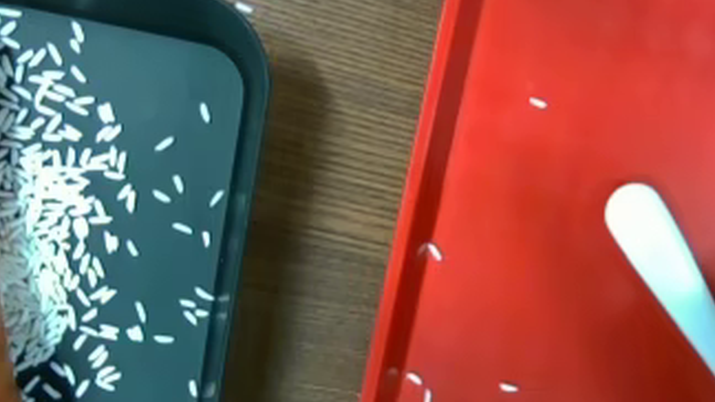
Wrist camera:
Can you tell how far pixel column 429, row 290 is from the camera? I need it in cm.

About 25.4 centimeters

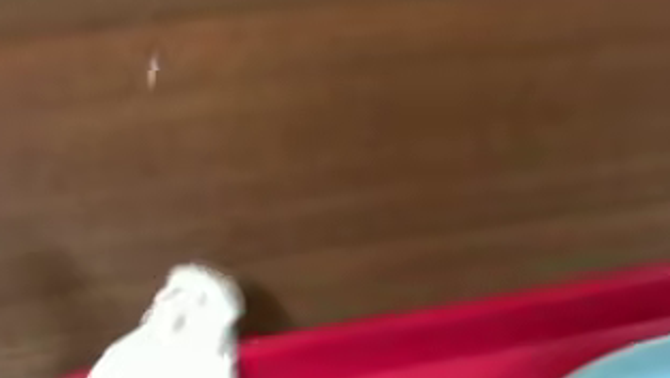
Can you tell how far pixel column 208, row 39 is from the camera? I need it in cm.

About 26.1 centimeters

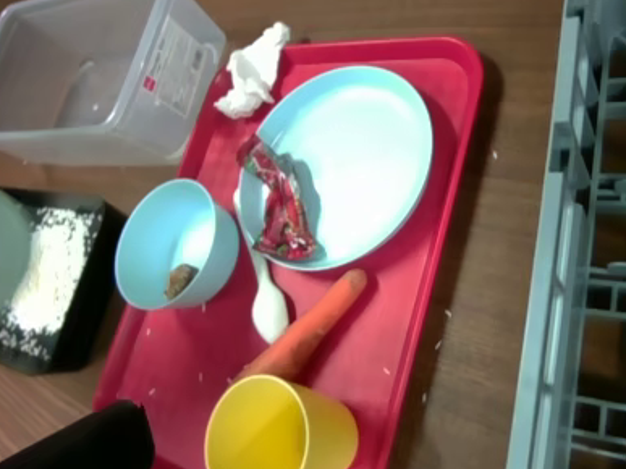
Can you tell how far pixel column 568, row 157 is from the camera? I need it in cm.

About 25.9 centimeters

